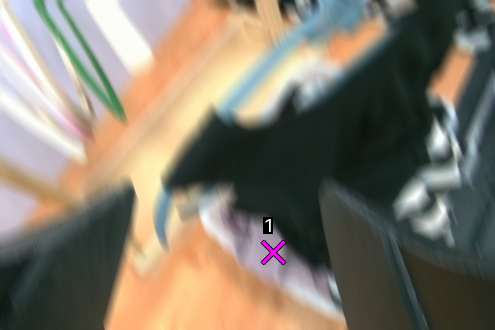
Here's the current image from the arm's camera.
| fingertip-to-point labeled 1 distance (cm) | 30.8 |
